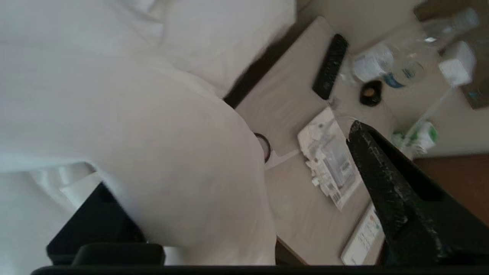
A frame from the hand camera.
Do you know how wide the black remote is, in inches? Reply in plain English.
A grasp on the black remote requires a jaw opening of about 1.7 in.
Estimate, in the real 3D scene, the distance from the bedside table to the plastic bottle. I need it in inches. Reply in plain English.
A straight line from the bedside table to the plastic bottle would be 8.3 in long.
